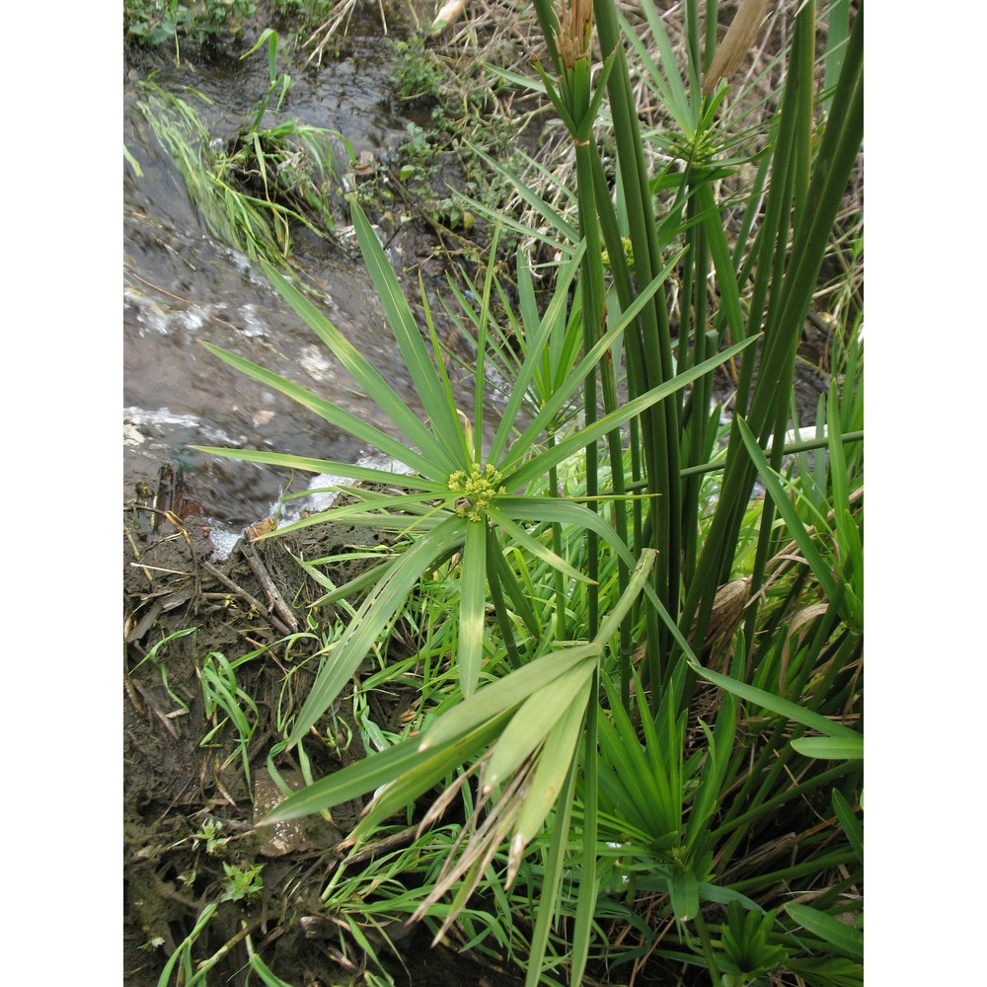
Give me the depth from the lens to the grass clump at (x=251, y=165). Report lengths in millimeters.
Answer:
1726
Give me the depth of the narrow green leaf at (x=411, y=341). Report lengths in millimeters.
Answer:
647
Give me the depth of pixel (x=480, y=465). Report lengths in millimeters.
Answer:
649
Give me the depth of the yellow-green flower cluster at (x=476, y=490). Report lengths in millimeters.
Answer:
637
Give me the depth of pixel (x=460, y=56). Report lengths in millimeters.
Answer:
1951
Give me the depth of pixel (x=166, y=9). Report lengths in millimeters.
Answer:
1774
